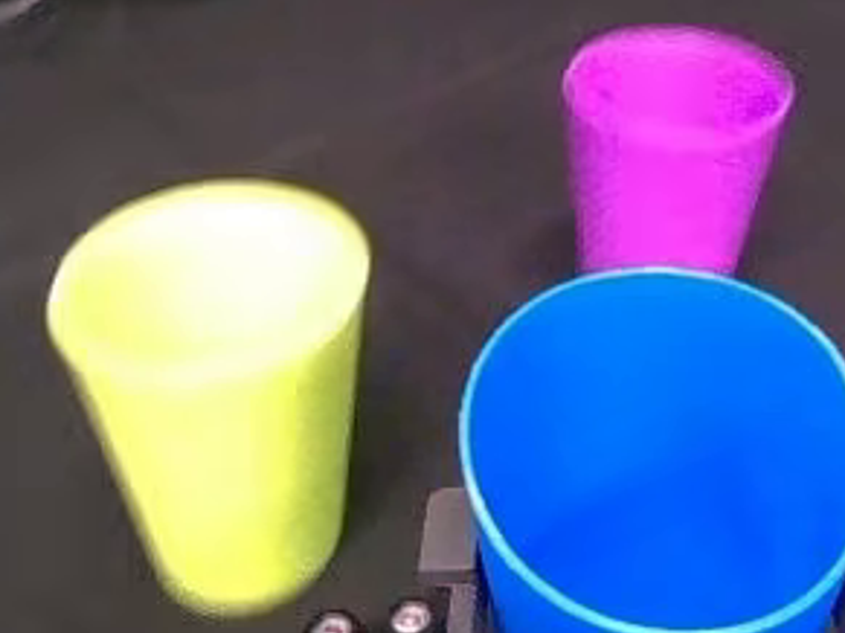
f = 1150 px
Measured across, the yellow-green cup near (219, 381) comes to 6 cm.
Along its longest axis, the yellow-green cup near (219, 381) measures 10 cm.
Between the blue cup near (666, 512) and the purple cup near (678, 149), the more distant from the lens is the purple cup.
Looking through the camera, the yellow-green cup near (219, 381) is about 21 cm away.
